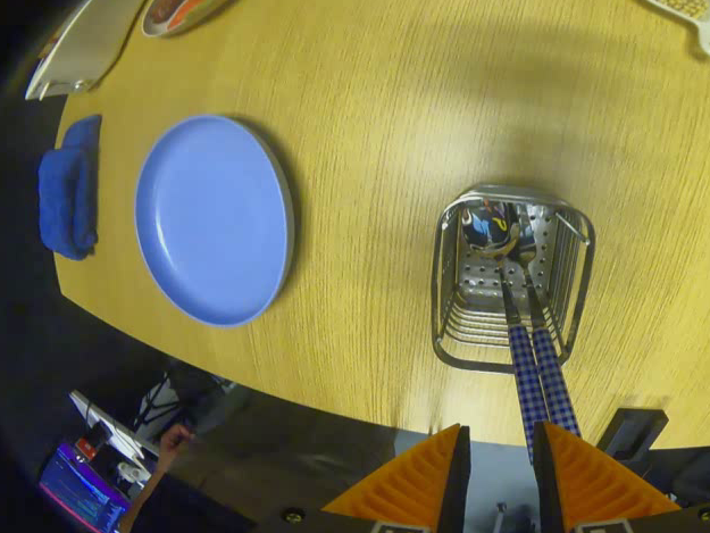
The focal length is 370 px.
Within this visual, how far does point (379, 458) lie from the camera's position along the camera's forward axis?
0.548 m

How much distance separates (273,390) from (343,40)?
397 mm

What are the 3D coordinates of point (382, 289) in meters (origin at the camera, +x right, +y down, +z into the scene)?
(0.022, 0.021, 0.309)

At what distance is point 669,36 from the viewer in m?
0.158

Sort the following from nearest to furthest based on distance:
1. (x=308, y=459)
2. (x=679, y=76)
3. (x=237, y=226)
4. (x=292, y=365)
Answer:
(x=679, y=76) < (x=237, y=226) < (x=292, y=365) < (x=308, y=459)

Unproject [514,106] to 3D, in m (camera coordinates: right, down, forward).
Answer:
(0.103, -0.136, 0.229)

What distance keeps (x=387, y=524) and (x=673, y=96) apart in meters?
0.330

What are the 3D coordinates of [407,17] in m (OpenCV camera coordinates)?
(0.014, -0.228, 0.238)

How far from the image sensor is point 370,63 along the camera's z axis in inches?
10.23

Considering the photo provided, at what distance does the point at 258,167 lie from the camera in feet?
1.017

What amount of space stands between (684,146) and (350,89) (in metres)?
0.267

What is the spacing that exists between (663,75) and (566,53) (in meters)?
0.079

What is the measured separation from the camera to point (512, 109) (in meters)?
0.230

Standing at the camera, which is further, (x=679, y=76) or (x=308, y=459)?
(x=308, y=459)

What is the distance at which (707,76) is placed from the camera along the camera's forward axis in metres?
0.154

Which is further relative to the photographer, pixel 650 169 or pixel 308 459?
pixel 308 459

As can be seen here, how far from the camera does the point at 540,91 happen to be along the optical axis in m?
0.218

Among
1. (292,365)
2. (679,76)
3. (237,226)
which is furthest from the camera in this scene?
(292,365)

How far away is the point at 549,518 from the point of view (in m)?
0.066

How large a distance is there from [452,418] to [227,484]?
0.357 metres

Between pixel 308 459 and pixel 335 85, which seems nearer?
pixel 335 85

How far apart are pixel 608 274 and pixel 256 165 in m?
0.310

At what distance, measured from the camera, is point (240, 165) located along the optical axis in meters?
0.318
